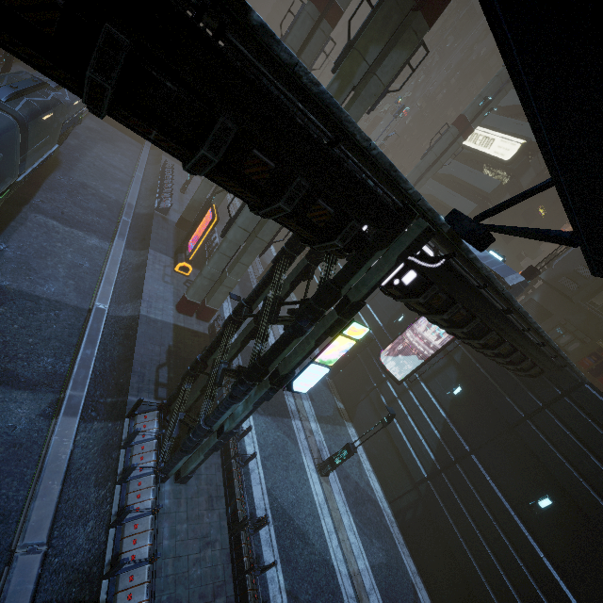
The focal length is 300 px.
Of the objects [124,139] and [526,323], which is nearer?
[526,323]

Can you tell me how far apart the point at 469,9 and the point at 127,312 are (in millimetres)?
65443

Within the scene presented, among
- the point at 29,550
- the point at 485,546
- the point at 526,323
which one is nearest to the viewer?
the point at 29,550

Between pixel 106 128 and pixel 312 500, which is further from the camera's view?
pixel 106 128

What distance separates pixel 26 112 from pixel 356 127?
23.1 meters

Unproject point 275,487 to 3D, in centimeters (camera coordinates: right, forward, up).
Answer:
(-117, 1364, -842)

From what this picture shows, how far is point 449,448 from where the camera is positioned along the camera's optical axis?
16312mm

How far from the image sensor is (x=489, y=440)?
15273 millimetres

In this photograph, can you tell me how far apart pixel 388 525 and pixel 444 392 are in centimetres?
785

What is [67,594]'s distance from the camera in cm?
810

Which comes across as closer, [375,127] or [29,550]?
[29,550]

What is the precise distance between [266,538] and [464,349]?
1386 centimetres

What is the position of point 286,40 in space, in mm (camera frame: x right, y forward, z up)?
(-963, 19875, 17235)

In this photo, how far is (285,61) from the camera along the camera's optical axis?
9.79 ft

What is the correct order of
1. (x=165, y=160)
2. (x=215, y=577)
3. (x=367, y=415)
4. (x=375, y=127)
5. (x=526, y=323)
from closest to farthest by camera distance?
(x=215, y=577)
(x=526, y=323)
(x=367, y=415)
(x=165, y=160)
(x=375, y=127)

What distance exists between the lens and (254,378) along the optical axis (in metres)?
8.29

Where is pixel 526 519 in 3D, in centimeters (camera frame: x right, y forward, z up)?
(984, 1320, -955)

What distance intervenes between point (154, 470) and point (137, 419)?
7.65 ft

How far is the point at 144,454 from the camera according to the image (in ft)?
34.7

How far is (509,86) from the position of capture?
26125 mm

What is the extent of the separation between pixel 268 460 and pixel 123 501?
646 centimetres

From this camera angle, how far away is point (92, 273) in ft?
57.0

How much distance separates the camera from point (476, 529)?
1422 centimetres
